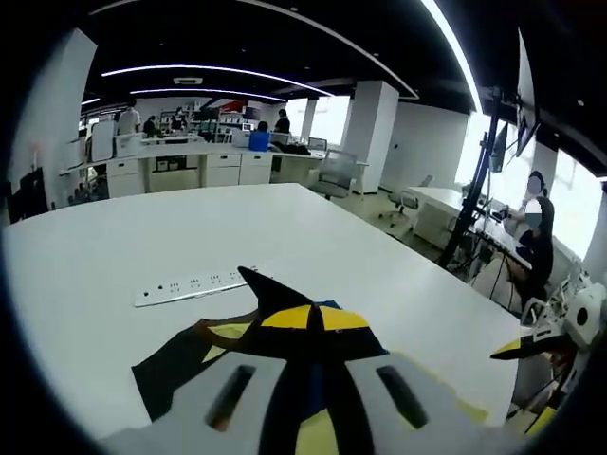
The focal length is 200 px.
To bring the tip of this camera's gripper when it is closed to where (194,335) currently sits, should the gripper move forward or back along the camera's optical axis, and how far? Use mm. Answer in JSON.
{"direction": "forward", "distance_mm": 90}

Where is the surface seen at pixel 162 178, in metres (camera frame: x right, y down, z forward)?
(-2.950, -0.866, 3.060)

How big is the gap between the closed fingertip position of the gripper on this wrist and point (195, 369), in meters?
0.204

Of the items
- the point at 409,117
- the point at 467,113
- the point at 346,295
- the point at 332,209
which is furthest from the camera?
the point at 409,117

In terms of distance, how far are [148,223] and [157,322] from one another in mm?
366

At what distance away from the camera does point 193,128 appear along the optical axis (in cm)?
441.4

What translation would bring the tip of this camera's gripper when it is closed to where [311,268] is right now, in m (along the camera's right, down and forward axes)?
(0.000, 0.050, 0.308)

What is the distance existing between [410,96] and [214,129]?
5.309 m

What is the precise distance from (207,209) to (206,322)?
1.464 ft

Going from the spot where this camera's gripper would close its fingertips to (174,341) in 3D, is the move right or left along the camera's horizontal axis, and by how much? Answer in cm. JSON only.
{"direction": "left", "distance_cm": 19.0}

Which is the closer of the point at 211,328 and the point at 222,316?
the point at 211,328

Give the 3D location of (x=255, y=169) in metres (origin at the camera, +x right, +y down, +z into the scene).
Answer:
(-0.666, -0.625, 2.218)

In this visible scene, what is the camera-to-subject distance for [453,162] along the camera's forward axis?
3618 millimetres

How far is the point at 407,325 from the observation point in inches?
12.15

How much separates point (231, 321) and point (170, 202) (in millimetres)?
557

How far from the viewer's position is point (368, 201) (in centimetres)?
391.4

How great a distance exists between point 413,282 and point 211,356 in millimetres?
452

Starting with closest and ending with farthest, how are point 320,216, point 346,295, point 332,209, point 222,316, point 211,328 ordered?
1. point 211,328
2. point 222,316
3. point 346,295
4. point 320,216
5. point 332,209

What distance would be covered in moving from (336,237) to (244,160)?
6.139 feet

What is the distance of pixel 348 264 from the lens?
0.470 m

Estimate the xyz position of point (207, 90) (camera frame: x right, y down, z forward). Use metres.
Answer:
(-3.350, -4.202, 4.680)

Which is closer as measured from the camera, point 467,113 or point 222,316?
point 222,316

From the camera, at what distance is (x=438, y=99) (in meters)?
3.481

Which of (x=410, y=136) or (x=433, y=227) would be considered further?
(x=410, y=136)

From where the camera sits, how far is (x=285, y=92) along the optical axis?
18.957 ft

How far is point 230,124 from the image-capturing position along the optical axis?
4.912 meters

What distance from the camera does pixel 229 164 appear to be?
78.46 inches
